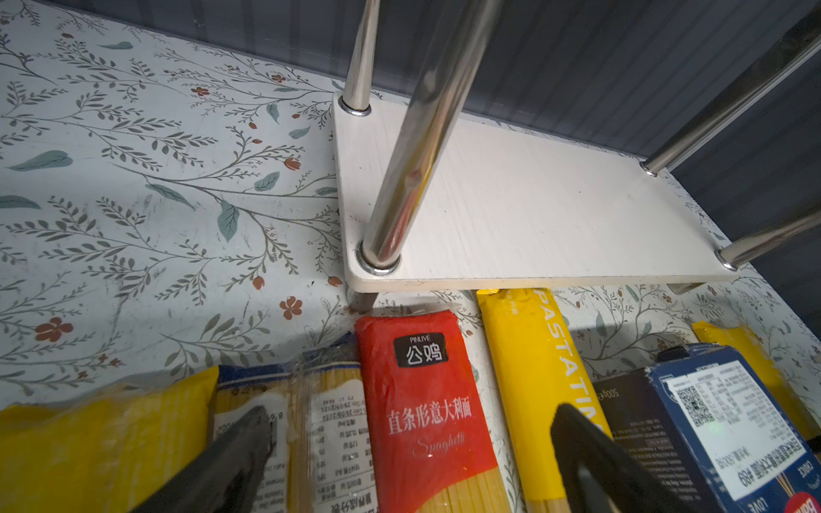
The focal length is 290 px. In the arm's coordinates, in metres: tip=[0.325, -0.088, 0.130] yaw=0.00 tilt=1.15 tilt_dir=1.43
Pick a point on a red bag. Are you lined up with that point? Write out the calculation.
Red bag: at (431, 446)
Where the gripper would land if lowered vertically: (359, 455)
Offset right in the picture ≈ 0.042 m
Offset up in the picture ≈ 0.005 m
Picture right, in the arm's axes = (cos(yaw), sin(yaw)) = (cos(0.00), sin(0.00)) = (1.000, 0.000)
Picture up, in the arm's axes = (-sin(yaw), cos(yaw)) = (0.000, 1.000)
Move = offset right × picture right + offset up × picture up = 0.042 × (1.000, 0.000) + 0.005 × (0.000, 1.000) = (0.042, 0.005) m
Target = tip + move = (0.325, -0.088) + (0.042, 0.005) = (0.367, -0.083) m
Distance to move = √(0.042² + 0.005²) = 0.042 m
Lined up (within 0.02 m)? 0.042 ≥ 0.02, so no
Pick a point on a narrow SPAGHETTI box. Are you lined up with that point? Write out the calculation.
Narrow SPAGHETTI box: at (697, 419)
Where the gripper would land if lowered vertically: (359, 455)
Offset right in the picture ≈ 0.220 m
Offset up in the picture ≈ 0.019 m
Picture right, in the arm's axes = (cos(yaw), sin(yaw)) = (cos(0.00), sin(0.00)) = (1.000, 0.000)
Picture up, in the arm's axes = (-sin(yaw), cos(yaw)) = (0.000, 1.000)
Move = offset right × picture right + offset up × picture up = 0.220 × (1.000, 0.000) + 0.019 × (0.000, 1.000) = (0.220, 0.019) m
Target = tip + move = (0.325, -0.088) + (0.220, 0.019) = (0.545, -0.069) m
Distance to move = √(0.220² + 0.019²) = 0.221 m
Lined up (within 0.02 m)? 0.221 ≥ 0.02, so no
